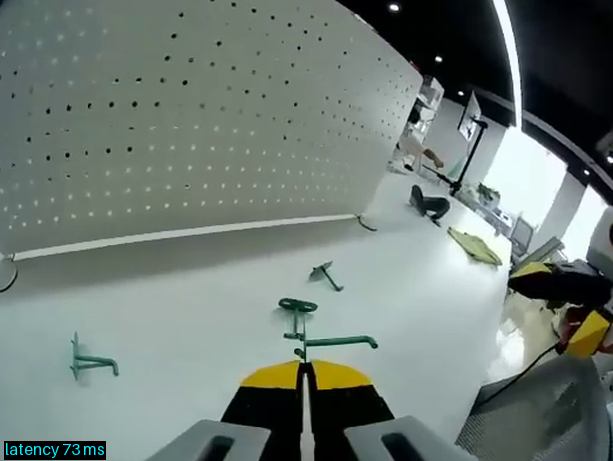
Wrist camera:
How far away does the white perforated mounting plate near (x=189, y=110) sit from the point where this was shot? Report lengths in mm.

231 millimetres

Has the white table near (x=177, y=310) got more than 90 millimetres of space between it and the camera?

yes

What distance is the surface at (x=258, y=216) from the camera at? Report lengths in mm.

396 millimetres

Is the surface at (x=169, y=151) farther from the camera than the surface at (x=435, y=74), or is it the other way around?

the surface at (x=435, y=74)

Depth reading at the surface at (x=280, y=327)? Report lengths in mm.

251 millimetres

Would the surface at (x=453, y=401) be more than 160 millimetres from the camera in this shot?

yes

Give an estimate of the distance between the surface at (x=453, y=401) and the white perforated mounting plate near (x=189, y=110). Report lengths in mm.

469 millimetres

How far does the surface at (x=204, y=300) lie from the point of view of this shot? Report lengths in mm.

244 millimetres

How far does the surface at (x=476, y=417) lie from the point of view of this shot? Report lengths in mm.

196 millimetres

